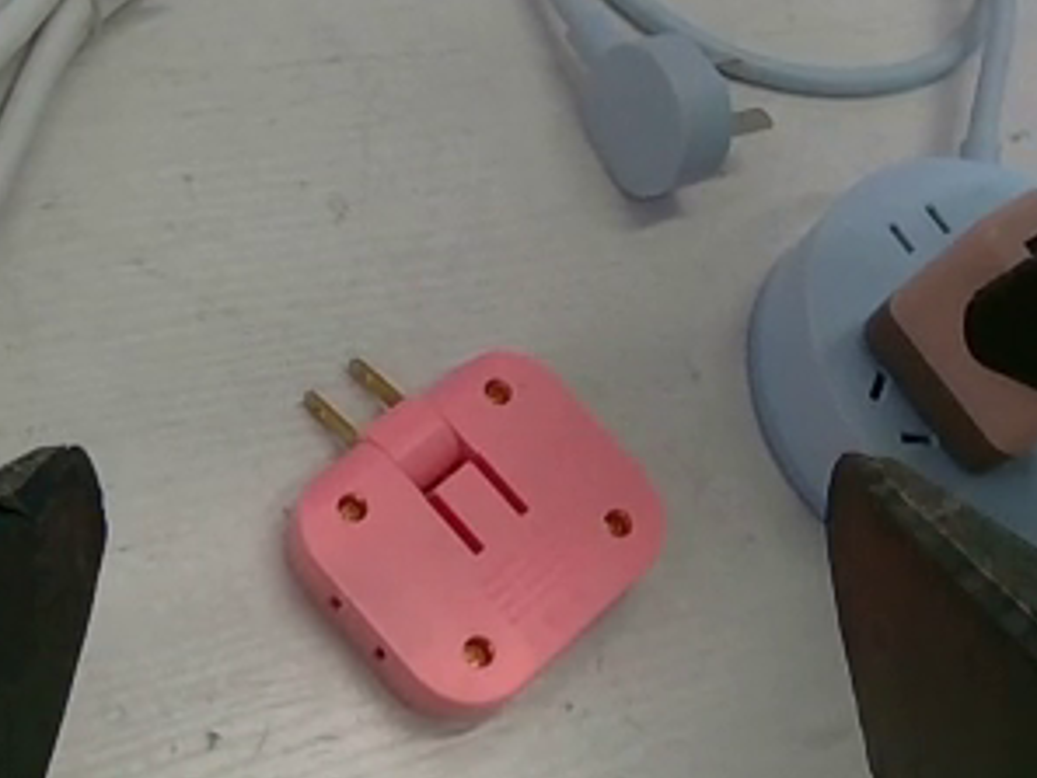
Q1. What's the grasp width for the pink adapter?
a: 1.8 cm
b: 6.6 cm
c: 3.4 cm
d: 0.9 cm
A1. b

